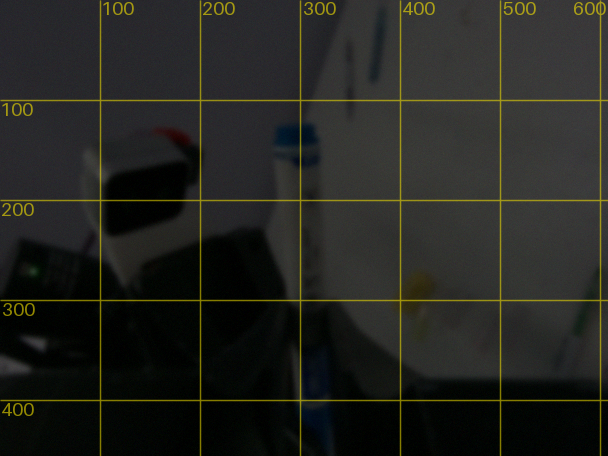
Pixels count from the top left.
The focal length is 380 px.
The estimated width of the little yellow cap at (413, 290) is 2 cm.
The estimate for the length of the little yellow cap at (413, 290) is 4 cm.
